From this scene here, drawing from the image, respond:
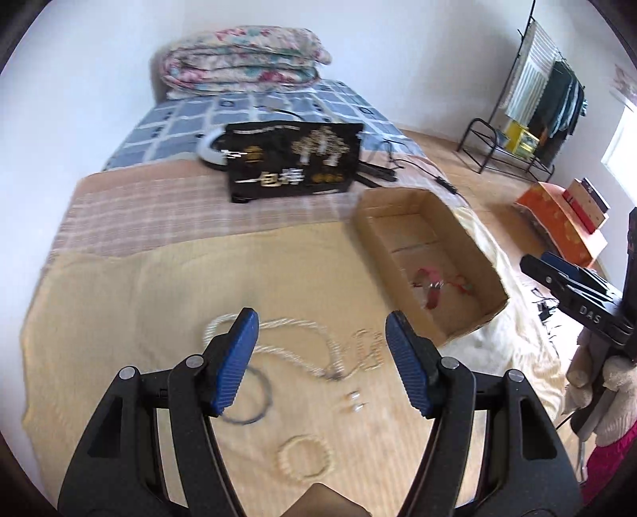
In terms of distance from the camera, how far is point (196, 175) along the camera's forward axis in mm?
442

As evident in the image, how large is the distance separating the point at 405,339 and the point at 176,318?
280 millimetres

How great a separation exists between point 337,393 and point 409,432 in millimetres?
107

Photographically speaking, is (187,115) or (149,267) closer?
(149,267)

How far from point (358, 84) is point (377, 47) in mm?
318

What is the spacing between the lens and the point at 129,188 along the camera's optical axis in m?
0.386

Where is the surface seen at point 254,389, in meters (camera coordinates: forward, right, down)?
(0.233, -0.073, 0.152)

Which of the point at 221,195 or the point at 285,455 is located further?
the point at 221,195

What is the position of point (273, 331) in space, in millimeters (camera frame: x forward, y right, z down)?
(280, -56, 96)

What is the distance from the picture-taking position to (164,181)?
0.416 meters

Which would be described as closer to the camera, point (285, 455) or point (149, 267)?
point (285, 455)

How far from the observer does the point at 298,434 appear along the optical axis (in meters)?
0.209

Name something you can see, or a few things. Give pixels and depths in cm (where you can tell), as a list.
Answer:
- long pale rope necklace [295,350]
- thin dark bangle [259,397]
- pearl bracelet [303,463]
- yellow striped cloth [158,286]: 28.1 cm
- black printed bag [293,160]: 38.7 cm

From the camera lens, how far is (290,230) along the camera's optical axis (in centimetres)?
38.2

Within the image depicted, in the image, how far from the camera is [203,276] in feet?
1.007

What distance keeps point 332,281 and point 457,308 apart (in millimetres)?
205

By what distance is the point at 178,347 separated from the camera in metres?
0.241

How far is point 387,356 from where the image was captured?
0.283 meters
